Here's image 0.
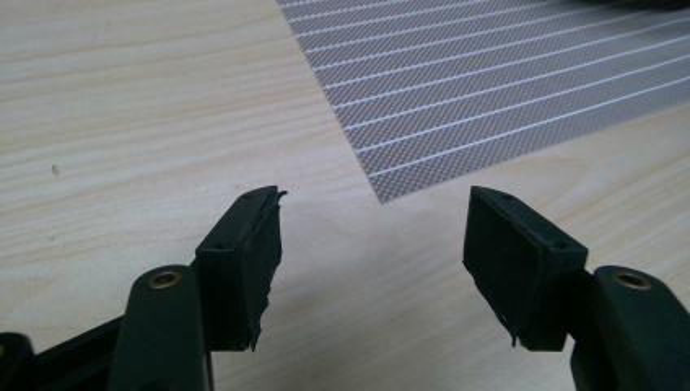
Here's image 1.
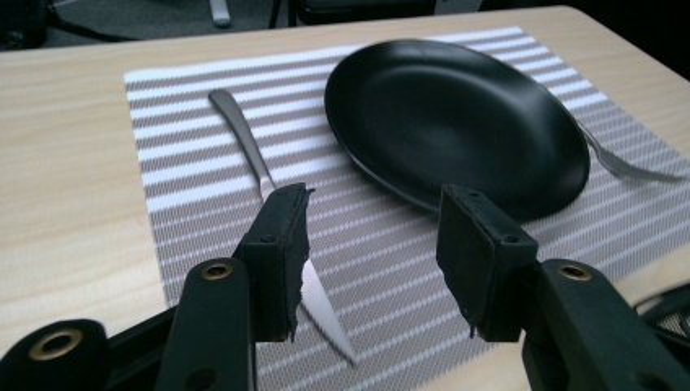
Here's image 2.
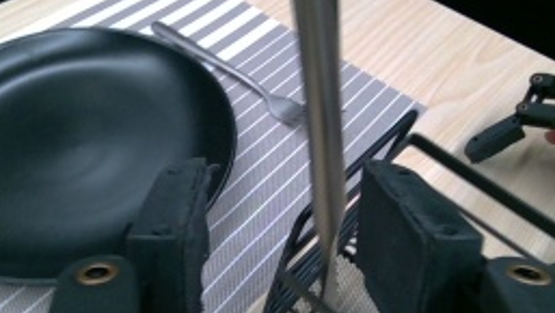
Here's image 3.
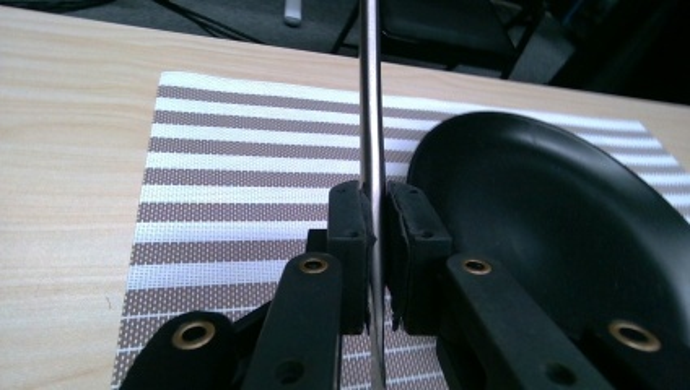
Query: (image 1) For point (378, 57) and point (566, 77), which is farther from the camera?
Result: point (566, 77)
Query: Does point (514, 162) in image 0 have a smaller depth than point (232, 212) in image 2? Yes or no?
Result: yes
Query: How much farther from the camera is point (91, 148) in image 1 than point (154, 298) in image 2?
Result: 168 millimetres
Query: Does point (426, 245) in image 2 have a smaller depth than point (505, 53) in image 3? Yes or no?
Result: yes
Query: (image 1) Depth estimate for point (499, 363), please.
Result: approx. 193 millimetres
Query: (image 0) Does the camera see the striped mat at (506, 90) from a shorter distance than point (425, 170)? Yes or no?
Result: no
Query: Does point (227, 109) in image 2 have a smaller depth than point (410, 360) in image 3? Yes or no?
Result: no
